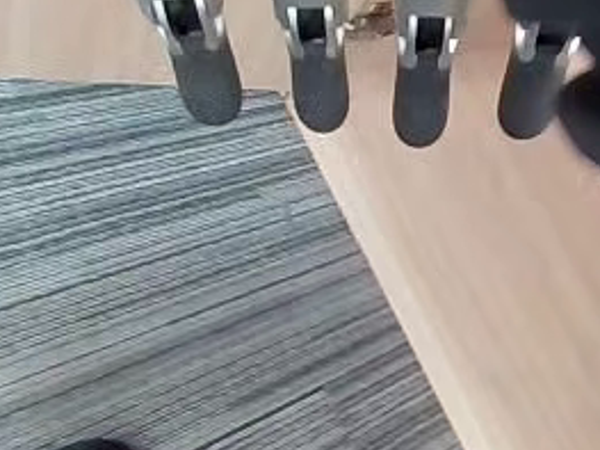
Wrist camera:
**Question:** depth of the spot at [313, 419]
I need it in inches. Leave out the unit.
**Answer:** 24.8

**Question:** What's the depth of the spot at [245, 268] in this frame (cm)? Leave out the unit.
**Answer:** 66.6

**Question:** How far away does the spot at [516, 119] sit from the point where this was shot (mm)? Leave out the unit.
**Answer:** 176

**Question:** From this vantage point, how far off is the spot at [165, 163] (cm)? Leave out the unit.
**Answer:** 67.8

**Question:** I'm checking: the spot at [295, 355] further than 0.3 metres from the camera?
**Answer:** yes

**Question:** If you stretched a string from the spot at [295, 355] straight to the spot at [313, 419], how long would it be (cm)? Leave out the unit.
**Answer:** 6.0

